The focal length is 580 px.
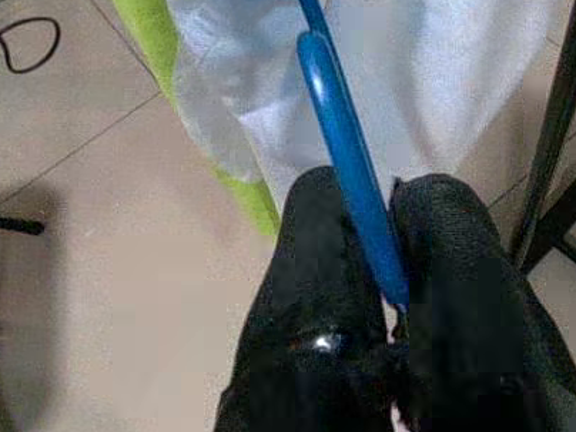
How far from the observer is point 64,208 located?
1.07 meters

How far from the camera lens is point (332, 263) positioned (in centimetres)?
6.9

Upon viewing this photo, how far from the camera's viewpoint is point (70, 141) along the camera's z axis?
3.726 ft

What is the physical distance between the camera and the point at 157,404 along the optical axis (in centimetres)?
88.0

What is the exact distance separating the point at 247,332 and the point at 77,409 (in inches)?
37.53

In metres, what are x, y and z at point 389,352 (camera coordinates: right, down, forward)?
(0.011, 0.015, 0.065)

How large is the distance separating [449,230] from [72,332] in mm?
992

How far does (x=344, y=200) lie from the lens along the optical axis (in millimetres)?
76

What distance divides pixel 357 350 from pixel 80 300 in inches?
39.32

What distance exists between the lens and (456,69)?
177 mm

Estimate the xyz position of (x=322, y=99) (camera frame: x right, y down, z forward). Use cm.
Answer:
(0.5, -1.5, 7.3)

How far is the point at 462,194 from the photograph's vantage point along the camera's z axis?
0.08m

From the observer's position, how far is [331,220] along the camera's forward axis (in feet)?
0.24

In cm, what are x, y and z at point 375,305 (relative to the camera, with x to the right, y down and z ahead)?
(1.0, 1.0, 6.7)

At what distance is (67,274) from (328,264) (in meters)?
1.03

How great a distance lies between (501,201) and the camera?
83.6 cm
